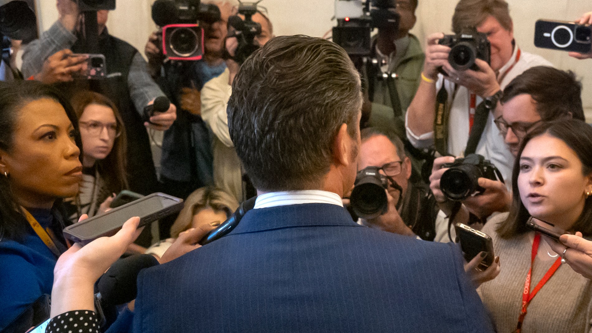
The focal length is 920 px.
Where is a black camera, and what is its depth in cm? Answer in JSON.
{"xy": [467, 177], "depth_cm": 183.6}
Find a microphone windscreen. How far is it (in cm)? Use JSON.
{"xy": [123, 279], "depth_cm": 118.2}
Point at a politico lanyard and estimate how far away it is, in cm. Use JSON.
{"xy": [527, 290], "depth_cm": 162.5}
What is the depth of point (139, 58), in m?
2.510
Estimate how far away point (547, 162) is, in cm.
167.8
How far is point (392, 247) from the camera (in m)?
1.121
